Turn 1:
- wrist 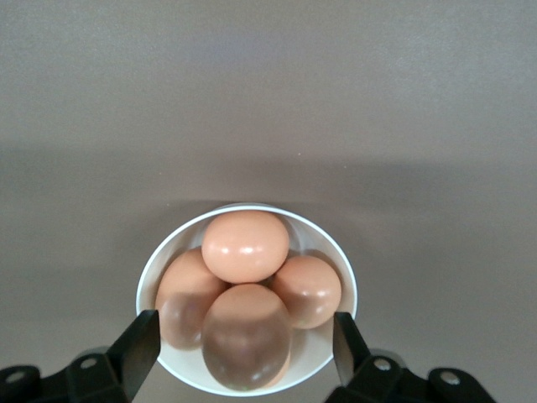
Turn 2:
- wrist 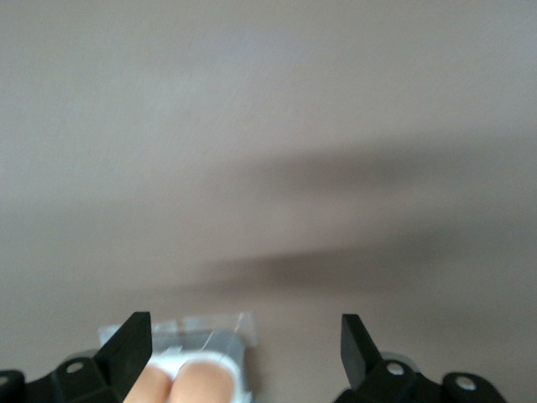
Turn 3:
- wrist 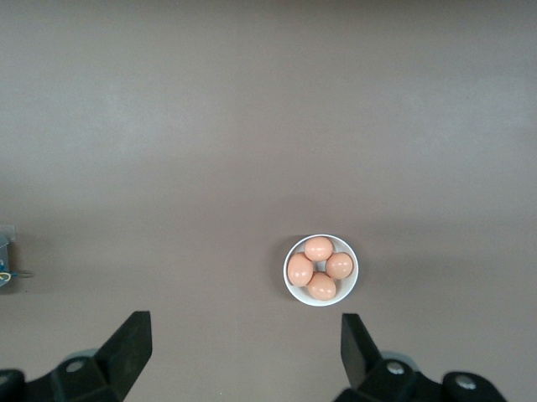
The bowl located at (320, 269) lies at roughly twenty-one inches from the camera.
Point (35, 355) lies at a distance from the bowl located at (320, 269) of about twenty-one inches.
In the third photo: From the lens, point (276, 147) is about twenty-one inches away.
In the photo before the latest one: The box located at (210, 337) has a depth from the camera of ten inches.
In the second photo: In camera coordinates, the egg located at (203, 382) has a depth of nine inches.
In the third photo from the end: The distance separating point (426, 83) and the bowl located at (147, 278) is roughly eight inches.
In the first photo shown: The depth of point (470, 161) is eight inches.
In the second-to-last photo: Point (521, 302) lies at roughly nine inches from the camera.
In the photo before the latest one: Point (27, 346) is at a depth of eleven inches.
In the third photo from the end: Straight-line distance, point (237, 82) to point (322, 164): three inches.
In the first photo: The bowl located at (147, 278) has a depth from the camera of seven inches.
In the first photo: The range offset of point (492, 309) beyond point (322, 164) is two inches.
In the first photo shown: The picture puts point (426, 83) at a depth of eight inches.
